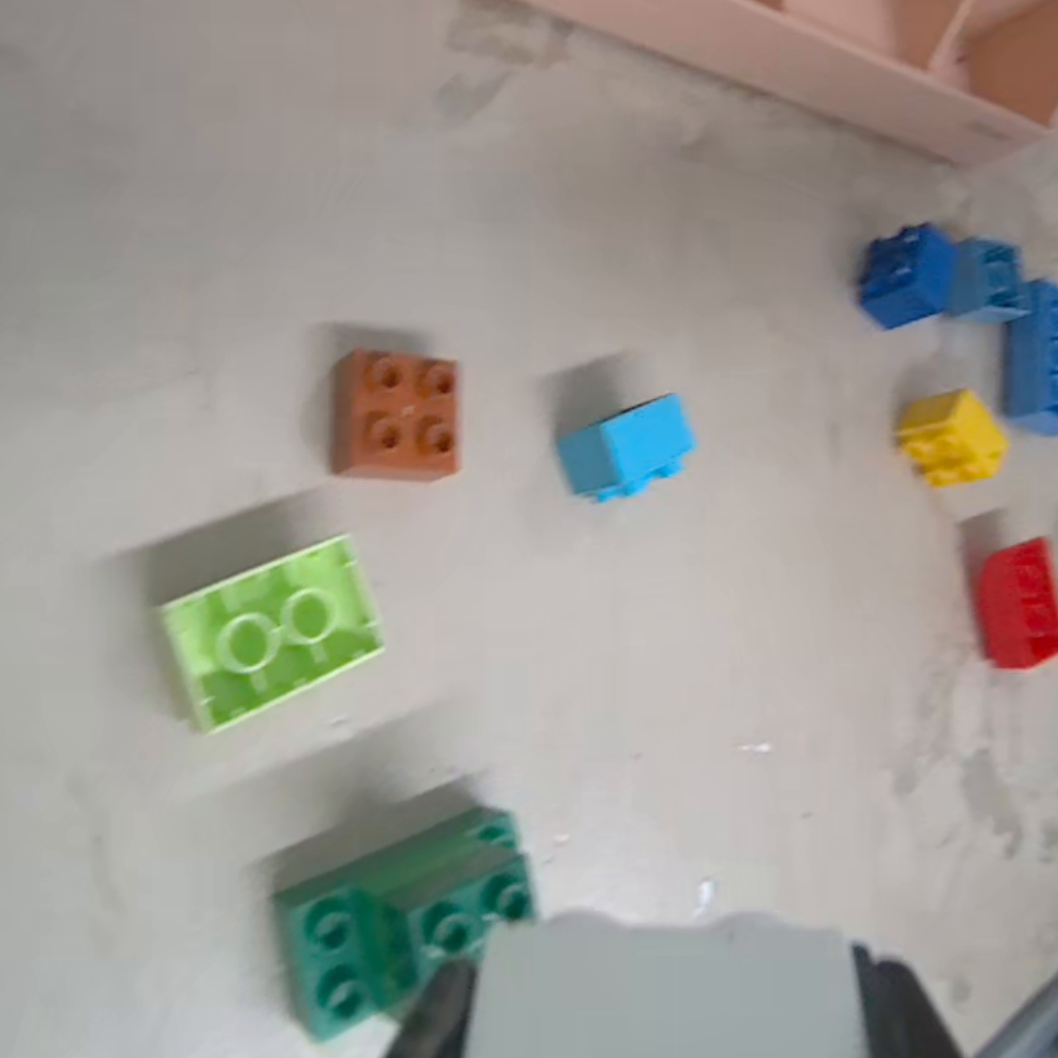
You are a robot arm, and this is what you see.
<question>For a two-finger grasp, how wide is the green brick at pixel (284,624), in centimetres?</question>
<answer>Roughly 3.0 centimetres.</answer>
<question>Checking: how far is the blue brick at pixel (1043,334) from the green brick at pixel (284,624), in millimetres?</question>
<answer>Roughly 353 millimetres.</answer>
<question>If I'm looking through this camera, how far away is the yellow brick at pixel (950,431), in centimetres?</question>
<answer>Roughly 42.0 centimetres.</answer>
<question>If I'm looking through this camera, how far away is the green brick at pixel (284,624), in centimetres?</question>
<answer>Roughly 25.8 centimetres.</answer>
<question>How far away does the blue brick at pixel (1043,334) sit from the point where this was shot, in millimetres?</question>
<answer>Roughly 475 millimetres.</answer>
